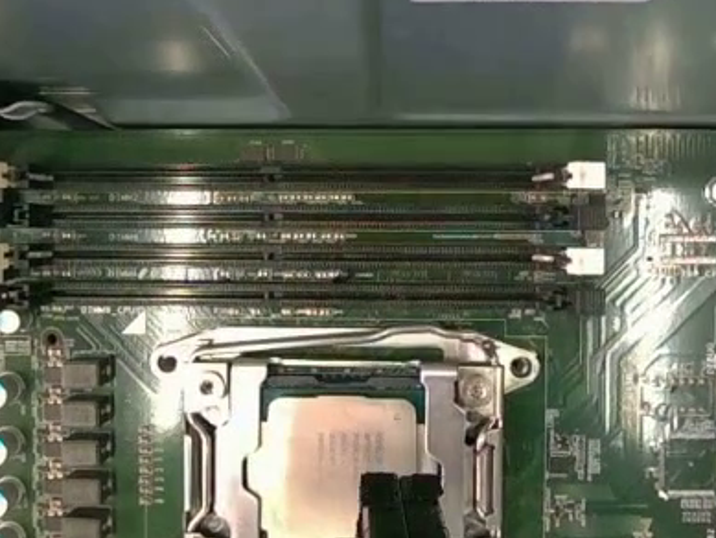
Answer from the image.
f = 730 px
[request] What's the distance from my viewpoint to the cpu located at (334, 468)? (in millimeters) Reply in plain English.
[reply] The z-distance from the camera to the cpu located at (334, 468) is 190 millimeters.
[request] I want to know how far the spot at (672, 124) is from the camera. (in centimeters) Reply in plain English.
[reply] In this image, the depth of the spot at (672, 124) is roughly 19.1 centimeters.
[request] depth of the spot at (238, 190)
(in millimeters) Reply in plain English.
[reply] The depth of the spot at (238, 190) is 193 millimeters.
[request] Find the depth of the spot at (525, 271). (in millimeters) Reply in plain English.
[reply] The distance between the lens and the spot at (525, 271) is 191 millimeters.
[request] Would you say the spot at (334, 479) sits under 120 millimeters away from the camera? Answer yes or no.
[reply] No.
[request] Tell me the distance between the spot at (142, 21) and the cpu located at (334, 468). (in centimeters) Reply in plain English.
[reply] Straight-line distance, the spot at (142, 21) to the cpu located at (334, 468): 12.4 centimeters.
